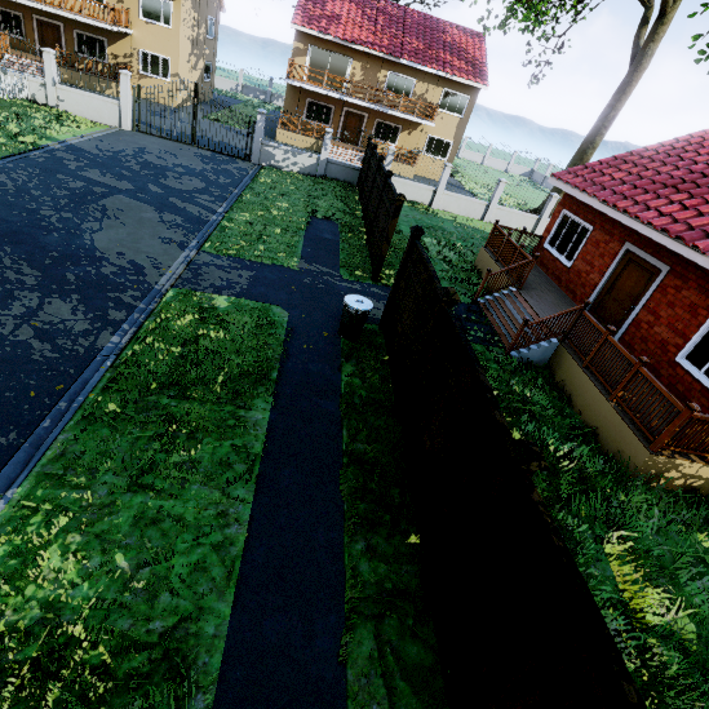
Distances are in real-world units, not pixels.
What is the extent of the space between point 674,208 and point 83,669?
13609mm

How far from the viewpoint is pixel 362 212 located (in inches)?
699

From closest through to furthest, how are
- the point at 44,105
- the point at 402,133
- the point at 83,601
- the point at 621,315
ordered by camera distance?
the point at 83,601, the point at 621,315, the point at 44,105, the point at 402,133

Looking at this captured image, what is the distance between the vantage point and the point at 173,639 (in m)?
4.21

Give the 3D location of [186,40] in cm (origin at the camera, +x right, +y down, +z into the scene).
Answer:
(-1142, -2133, 2669)

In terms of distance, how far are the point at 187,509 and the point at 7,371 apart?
3.81m

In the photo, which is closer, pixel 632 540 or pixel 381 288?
pixel 632 540

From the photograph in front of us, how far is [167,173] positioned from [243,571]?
15768 mm

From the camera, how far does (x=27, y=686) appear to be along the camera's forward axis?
3.69 metres

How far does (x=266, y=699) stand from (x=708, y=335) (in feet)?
33.6

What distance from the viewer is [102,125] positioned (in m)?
19.2

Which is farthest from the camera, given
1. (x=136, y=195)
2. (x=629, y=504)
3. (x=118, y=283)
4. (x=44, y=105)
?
(x=44, y=105)

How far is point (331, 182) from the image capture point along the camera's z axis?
68.0ft

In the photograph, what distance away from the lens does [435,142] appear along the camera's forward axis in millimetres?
29759

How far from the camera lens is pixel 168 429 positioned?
20.3ft

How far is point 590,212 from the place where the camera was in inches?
511

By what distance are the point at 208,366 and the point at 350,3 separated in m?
31.5

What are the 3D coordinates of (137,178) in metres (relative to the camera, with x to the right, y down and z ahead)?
(-7.85, -6.36, 14.44)

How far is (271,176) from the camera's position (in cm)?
1904

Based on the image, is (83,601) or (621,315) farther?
(621,315)

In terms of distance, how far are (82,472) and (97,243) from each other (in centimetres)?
704

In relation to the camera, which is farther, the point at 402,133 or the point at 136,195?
the point at 402,133

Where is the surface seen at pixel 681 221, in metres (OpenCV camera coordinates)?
(7.61, -3.12, 9.62)
